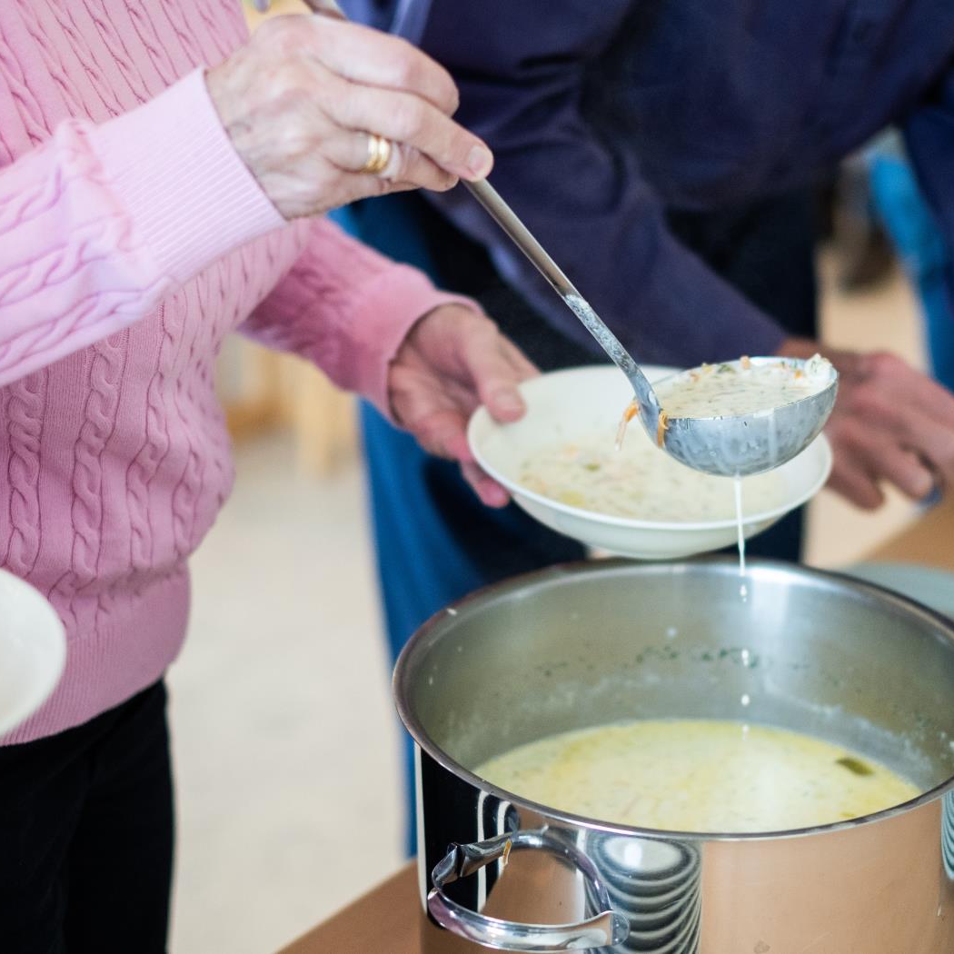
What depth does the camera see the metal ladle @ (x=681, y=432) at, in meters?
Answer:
About 1.103m
